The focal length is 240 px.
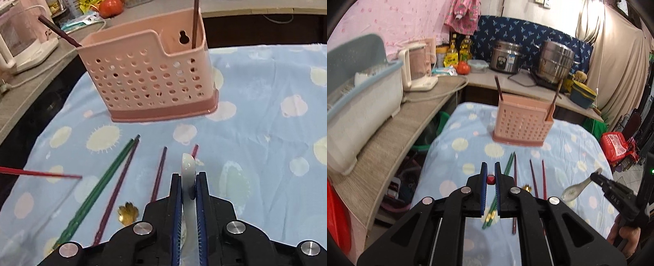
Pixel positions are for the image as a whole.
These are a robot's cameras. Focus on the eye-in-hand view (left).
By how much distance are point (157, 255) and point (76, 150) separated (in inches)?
13.91

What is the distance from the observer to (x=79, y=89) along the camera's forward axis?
0.532 m

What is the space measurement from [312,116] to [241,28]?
0.492m

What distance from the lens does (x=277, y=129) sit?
0.290 meters

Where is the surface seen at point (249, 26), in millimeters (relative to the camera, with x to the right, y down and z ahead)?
(260, -330, 656)

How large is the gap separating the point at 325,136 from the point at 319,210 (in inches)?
4.08

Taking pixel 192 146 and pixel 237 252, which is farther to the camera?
pixel 192 146

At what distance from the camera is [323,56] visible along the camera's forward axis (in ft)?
1.100

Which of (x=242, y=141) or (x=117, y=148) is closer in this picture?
(x=242, y=141)

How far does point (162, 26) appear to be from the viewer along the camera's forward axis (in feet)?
1.073

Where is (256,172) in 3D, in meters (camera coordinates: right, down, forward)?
(0.106, 0.046, 0.260)

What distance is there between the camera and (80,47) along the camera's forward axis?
1.049 ft

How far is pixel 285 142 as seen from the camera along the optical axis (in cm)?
27.2

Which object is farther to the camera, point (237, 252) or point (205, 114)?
point (205, 114)

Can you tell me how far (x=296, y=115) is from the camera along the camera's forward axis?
293 mm

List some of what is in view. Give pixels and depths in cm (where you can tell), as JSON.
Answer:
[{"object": "gold spoon", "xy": [128, 212], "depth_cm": 27.2}, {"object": "white ceramic spoon", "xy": [188, 172]}]

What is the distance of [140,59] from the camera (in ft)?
1.010

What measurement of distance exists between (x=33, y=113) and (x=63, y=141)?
36.2 centimetres
